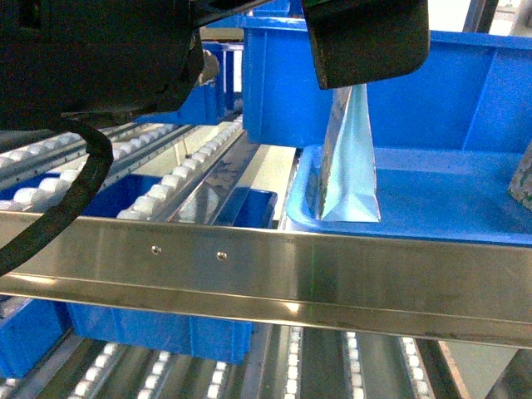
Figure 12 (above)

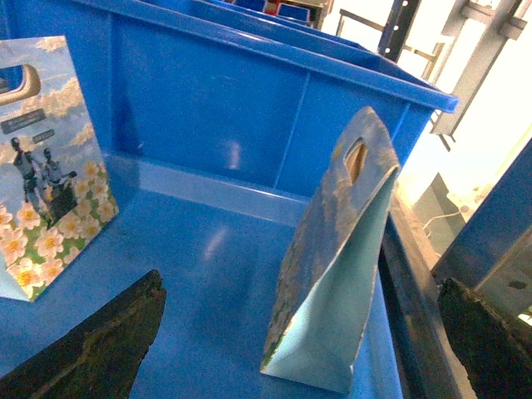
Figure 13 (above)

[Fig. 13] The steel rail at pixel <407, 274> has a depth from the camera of thirty-one centimetres.
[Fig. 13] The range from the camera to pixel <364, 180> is seventeen centimetres.
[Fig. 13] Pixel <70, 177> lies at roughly twenty-six centimetres from the camera.
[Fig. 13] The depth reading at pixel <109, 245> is twenty-nine centimetres.
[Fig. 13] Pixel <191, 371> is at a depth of twenty-one centimetres.
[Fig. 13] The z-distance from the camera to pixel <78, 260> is twenty-seven centimetres.
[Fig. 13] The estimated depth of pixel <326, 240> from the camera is nineteen centimetres.
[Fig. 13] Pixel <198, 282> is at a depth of twenty-eight centimetres.
